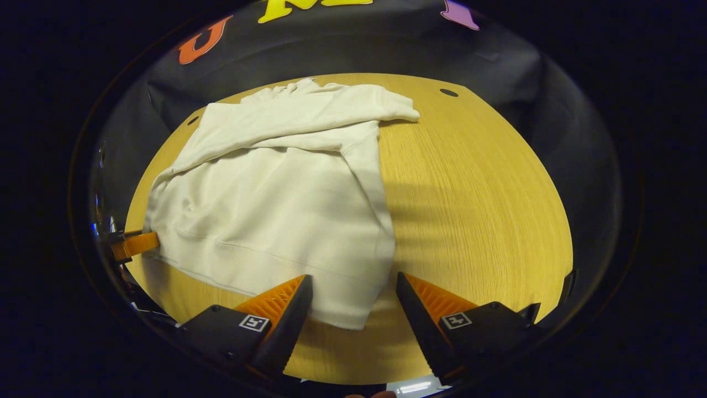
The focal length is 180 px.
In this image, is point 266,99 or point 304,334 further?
point 266,99

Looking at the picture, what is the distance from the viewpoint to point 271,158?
204mm

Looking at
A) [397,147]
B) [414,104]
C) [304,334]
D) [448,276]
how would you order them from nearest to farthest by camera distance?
[304,334] < [448,276] < [397,147] < [414,104]

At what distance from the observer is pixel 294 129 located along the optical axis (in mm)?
213

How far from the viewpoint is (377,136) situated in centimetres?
21.6

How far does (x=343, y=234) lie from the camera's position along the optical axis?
0.154 meters

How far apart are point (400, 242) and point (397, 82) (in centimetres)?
48.3

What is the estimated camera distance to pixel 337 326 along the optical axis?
114mm

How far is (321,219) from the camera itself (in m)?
0.159

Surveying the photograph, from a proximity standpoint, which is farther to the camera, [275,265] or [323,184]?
[323,184]

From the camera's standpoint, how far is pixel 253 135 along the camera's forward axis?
0.215 m

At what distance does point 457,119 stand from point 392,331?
38.7 centimetres

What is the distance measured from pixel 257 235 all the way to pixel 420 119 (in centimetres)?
31.0

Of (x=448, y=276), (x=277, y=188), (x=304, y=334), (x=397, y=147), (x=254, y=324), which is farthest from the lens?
(x=397, y=147)

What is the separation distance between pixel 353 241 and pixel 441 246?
0.084m

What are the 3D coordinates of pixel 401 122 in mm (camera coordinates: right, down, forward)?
(77, -149, 252)

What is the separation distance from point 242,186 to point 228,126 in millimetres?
191

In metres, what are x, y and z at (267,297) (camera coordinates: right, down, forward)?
(-0.059, 0.072, 0.095)

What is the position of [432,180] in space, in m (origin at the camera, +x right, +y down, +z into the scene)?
(0.091, -0.031, 0.189)

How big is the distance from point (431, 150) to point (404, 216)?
0.121 m

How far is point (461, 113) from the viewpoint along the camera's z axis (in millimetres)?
282

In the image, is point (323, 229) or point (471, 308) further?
point (323, 229)

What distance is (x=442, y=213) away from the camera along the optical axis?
16.7cm
